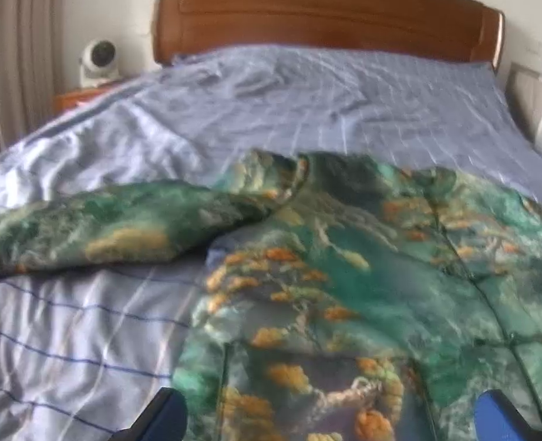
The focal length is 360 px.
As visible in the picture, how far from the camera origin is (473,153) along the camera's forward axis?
79.7 centimetres

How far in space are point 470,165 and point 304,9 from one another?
1361mm

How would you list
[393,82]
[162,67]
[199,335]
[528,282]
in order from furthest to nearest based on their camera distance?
[162,67], [393,82], [528,282], [199,335]

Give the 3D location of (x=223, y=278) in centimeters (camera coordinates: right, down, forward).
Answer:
(-4.1, 4.8, 30.8)

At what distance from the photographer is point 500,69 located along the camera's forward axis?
1.72 meters

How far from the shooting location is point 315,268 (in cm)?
32.9

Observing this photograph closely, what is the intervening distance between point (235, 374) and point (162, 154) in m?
0.48

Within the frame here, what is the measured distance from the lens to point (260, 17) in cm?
167.4

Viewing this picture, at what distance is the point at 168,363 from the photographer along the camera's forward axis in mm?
258

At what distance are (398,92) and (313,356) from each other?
139.9 centimetres

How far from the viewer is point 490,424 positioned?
0.09 m

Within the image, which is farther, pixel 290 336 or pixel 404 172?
pixel 404 172

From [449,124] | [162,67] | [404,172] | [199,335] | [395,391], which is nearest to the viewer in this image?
[395,391]

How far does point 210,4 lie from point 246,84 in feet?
2.83

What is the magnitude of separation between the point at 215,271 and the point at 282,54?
56.48 inches

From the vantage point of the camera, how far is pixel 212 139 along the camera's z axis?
70.0 centimetres

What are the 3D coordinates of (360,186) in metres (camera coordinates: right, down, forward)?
(0.125, -0.050, 0.504)

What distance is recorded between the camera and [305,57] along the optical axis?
1.51 m

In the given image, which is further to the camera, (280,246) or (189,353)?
(280,246)

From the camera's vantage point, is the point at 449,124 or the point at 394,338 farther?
the point at 449,124

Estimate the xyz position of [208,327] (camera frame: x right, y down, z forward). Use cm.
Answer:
(-4.7, 7.7, 25.8)

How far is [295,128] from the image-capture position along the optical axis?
806mm

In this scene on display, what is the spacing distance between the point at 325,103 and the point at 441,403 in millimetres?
1024
